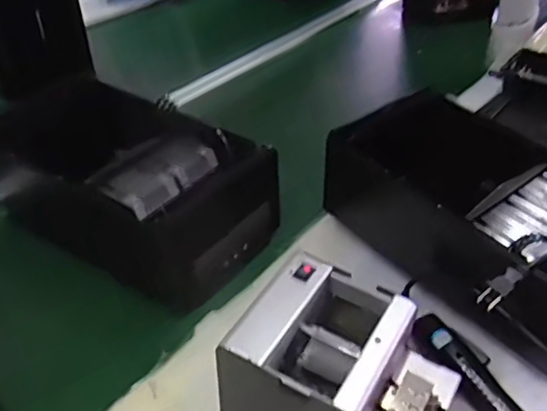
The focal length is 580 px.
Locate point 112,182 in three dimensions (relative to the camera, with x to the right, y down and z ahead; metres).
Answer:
(-0.189, -0.027, 0.697)

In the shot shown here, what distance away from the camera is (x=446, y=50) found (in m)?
1.371

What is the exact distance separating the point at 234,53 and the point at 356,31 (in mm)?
360

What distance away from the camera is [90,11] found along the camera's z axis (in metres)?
1.504

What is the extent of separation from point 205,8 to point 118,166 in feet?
3.425

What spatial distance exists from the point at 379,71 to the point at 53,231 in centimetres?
116.2

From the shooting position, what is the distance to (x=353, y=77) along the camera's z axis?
5.670ft

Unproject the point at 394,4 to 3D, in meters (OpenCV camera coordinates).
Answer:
(0.329, -0.545, 1.560)

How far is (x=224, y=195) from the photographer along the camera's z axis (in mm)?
671

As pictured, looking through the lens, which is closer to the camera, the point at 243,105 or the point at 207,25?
the point at 207,25

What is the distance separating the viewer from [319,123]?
1.869 meters

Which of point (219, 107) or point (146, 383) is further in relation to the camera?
point (219, 107)

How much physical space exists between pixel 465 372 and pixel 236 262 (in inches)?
11.69

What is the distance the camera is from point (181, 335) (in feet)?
2.094

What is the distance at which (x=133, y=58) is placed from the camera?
5.478 feet

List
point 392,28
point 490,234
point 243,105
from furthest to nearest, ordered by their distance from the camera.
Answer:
point 243,105 > point 392,28 > point 490,234

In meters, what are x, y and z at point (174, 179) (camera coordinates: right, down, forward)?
(-0.120, -0.031, 0.714)

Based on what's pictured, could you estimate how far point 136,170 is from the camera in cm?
71.4

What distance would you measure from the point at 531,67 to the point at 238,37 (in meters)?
0.904

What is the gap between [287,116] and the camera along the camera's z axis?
1.921m

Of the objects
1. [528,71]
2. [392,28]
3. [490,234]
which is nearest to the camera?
[490,234]

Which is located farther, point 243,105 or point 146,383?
point 243,105

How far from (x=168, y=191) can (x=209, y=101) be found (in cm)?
132.8
